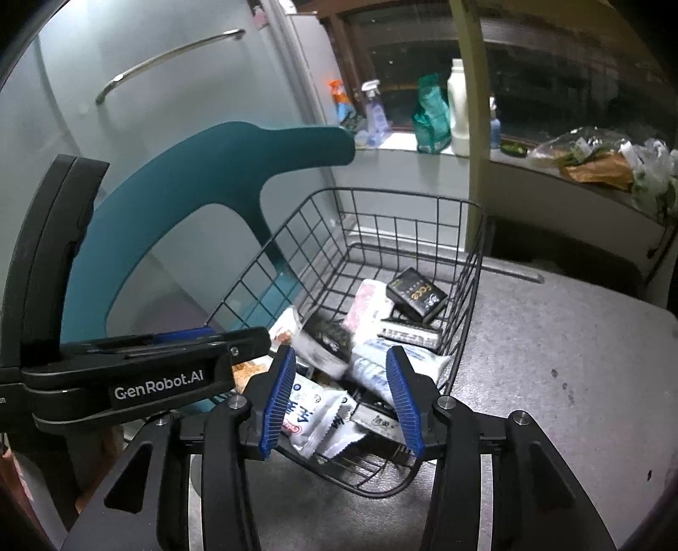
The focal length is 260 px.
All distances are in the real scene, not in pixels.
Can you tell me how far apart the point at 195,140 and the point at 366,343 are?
376mm

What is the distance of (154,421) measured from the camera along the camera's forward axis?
6.1cm

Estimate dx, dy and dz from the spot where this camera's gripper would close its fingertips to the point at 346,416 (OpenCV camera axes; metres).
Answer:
(0.006, 0.064, 0.053)

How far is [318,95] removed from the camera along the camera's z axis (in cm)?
77.8

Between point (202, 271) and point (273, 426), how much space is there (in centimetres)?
73.6

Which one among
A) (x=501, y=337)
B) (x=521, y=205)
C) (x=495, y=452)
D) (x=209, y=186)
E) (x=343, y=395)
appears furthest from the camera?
(x=521, y=205)

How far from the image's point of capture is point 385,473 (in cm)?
20.2

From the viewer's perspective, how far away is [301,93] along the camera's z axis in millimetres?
764

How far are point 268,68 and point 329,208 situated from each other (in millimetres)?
650

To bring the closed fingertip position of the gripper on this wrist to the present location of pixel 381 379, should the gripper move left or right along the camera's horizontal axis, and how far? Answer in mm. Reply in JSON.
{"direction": "right", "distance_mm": 29}

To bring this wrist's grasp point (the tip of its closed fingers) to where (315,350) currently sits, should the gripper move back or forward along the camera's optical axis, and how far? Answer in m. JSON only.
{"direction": "forward", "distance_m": 0.054}

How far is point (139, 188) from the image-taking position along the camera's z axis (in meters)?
0.29

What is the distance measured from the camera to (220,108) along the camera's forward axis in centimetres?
56.7

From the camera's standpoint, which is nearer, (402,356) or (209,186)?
(402,356)

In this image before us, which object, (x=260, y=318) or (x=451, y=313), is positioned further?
(x=260, y=318)

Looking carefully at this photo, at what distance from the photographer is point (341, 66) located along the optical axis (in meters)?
0.78

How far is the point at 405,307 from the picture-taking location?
0.29 meters

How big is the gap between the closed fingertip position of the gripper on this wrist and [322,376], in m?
0.07

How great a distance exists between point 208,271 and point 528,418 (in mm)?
800

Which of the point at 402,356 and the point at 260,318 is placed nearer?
the point at 402,356

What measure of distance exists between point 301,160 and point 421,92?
1.822 feet

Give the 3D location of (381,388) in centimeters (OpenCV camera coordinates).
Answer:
(3.0, 6.9, 16.6)

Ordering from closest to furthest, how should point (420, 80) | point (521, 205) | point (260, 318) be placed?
point (260, 318), point (420, 80), point (521, 205)

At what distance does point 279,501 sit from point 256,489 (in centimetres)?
2.9

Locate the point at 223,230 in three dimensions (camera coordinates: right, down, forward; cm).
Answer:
(-34.4, -16.4, 72.5)

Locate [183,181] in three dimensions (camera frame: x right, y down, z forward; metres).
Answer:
(-0.238, -0.160, 0.331)

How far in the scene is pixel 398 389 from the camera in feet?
0.32
